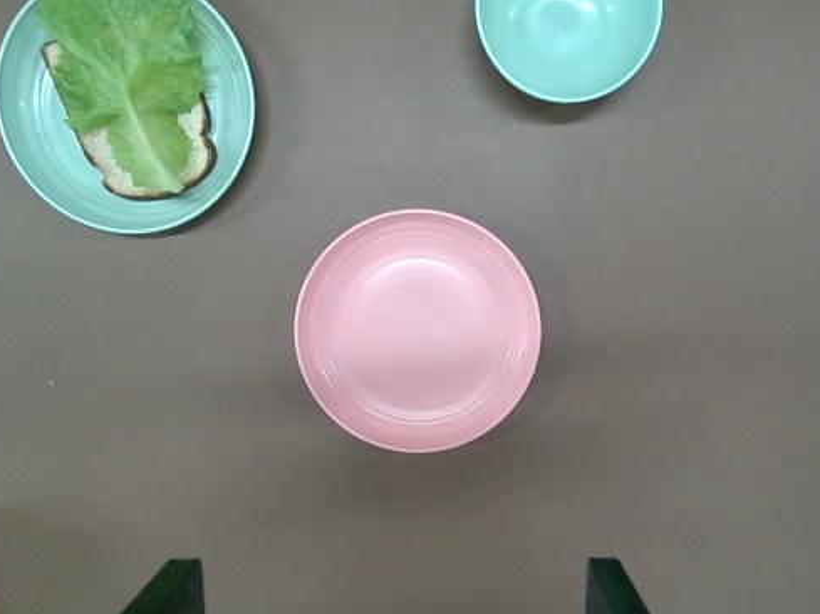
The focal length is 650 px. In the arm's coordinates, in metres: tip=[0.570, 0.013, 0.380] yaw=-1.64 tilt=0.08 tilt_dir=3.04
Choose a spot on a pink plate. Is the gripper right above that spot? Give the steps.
Pink plate: pixel (420, 312)
Spot straight below the gripper: (426, 326)
Offset right in the image ≈ -0.006 m
Offset up in the image ≈ 0.012 m
Image right, in the arm's axes = (cos(yaw), sin(yaw)) = (cos(-1.64), sin(-1.64)) = (-0.069, -0.998)
Image up, in the arm's axes = (-sin(yaw), cos(yaw)) = (0.998, -0.069)
Move = offset right · image right + offset up · image up = -0.006 · (-0.069, -0.998) + 0.012 · (0.998, -0.069) = (0.012, 0.005) m
Target = tip + move = (0.570, 0.013) + (0.012, 0.005) = (0.582, 0.018) m
Distance to move = √(0.012² + 0.005²) = 0.013 m
Lined up (within 0.02 m)? 0.013 < 0.02, so yes
